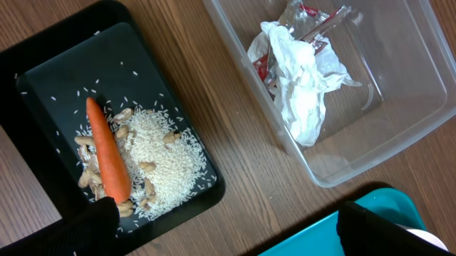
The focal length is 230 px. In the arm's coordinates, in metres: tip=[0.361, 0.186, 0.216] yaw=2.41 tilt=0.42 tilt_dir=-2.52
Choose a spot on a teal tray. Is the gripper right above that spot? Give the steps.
Teal tray: pixel (315, 241)
Going straight down, the gripper lands at: (211, 146)
Gap right in the picture ≈ 0.151 m
Gap up in the picture ≈ -0.137 m
Picture right, in the arm's axes = (cos(yaw), sin(yaw)) = (cos(2.41), sin(2.41)) = (-0.744, 0.668)
Picture up, in the arm's axes = (-sin(yaw), cos(yaw)) = (-0.668, -0.744)
Move = gap right × picture right + gap up × picture up = 0.151 × (-0.744, 0.668) + (-0.137) × (-0.668, -0.744) = (-0.021, 0.203) m
Target = tip + move = (0.361, 0.186) + (-0.021, 0.203) = (0.340, 0.389) m
Distance to move = √((-0.021)² + 0.203²) = 0.204 m
Lined up (within 0.02 m)? 0.204 ≥ 0.02, so no
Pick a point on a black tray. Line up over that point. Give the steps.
Black tray: pixel (70, 56)
Going straight down, the gripper lands at: (211, 146)
Gap right in the picture ≈ -0.180 m
Gap up in the picture ≈ 0.115 m
Picture right, in the arm's axes = (cos(yaw), sin(yaw)) = (cos(2.41), sin(2.41)) = (-0.744, 0.668)
Picture up, in the arm's axes = (-sin(yaw), cos(yaw)) = (-0.668, -0.744)
Move = gap right × picture right + gap up × picture up = -0.180 × (-0.744, 0.668) + 0.115 × (-0.668, -0.744) = (0.057, -0.206) m
Target = tip + move = (0.361, 0.186) + (0.057, -0.206) = (0.418, -0.020) m
Distance to move = √(0.057² + (-0.206)²) = 0.214 m
Lined up before moving (within 0.02 m)? 0.214 ≥ 0.02, so no
